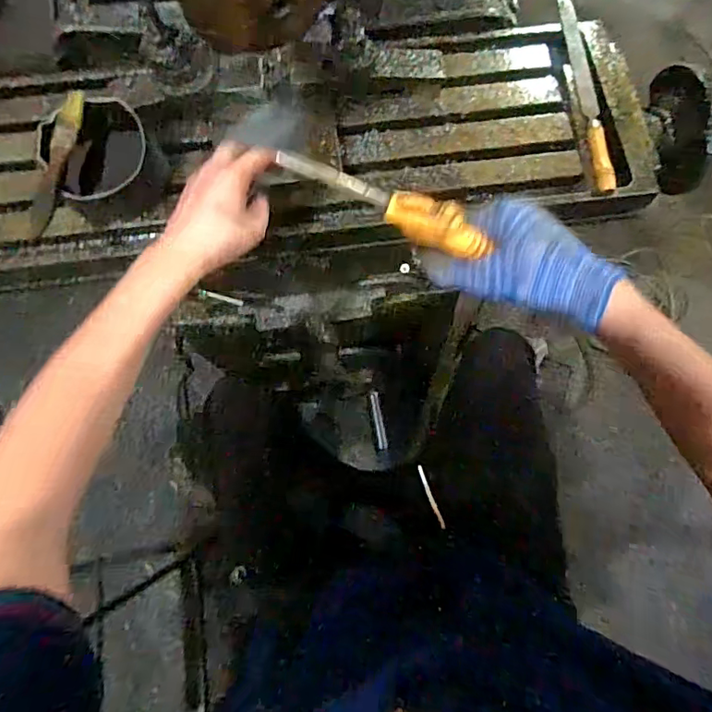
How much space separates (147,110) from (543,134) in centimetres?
41.6

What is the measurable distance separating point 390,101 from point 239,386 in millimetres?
454

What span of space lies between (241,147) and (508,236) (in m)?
0.24

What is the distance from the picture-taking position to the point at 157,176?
1.842 feet

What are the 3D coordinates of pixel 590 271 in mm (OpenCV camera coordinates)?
(157, -59, 336)

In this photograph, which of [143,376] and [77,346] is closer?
[77,346]

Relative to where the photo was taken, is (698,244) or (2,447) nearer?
(2,447)

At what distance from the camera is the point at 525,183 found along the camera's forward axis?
0.52 metres

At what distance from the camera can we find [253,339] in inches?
31.83

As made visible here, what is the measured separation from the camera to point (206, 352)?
78.4cm

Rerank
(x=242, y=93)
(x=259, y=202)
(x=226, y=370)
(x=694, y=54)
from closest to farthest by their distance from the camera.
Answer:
1. (x=259, y=202)
2. (x=242, y=93)
3. (x=226, y=370)
4. (x=694, y=54)

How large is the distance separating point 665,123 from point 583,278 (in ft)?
1.38

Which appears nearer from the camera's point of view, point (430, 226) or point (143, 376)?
point (430, 226)

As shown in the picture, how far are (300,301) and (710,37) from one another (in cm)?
200.8

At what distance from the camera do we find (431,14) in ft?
1.82

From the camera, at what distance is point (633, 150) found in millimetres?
523

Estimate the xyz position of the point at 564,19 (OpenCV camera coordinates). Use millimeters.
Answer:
(251, -408, 569)

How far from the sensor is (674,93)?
1.891ft

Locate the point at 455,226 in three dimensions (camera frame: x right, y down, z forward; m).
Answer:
(0.067, -0.089, 0.336)

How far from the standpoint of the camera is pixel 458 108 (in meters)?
0.55

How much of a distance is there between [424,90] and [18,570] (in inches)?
21.52

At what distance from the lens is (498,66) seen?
561 mm

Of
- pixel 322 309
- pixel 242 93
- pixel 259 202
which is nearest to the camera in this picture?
pixel 259 202
